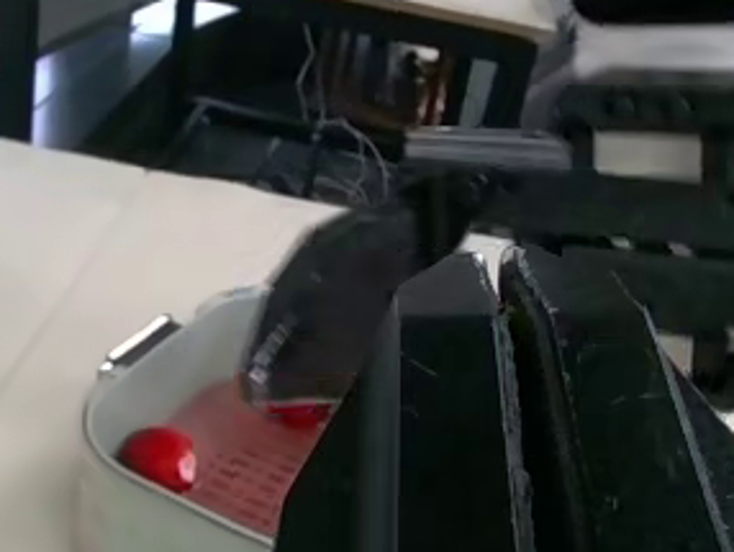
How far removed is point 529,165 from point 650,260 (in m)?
0.03

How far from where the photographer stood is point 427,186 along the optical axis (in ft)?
0.60

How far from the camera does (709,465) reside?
67 mm

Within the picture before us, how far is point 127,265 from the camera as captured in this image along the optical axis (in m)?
0.60

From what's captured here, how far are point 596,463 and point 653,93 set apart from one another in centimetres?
13.1

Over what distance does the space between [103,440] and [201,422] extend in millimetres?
63

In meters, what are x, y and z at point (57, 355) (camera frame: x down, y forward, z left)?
(0.039, 0.511, 0.152)

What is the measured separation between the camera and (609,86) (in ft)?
0.60

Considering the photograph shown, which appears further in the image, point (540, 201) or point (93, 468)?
point (93, 468)

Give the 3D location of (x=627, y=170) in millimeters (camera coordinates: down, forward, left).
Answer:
(-19, 185, -48)

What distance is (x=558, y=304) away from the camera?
0.08 meters

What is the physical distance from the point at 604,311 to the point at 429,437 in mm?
19

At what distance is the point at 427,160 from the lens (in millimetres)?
185

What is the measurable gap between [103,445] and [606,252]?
0.25 m

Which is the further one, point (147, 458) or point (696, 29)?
point (147, 458)

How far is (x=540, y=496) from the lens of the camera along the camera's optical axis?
66 mm

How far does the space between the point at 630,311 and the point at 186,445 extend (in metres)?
0.35

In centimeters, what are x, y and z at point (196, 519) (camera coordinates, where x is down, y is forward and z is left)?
(7.8, 33.2, 5.4)

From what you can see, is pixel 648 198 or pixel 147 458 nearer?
pixel 648 198

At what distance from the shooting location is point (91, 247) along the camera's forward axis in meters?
0.61

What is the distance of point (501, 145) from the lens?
0.19 m
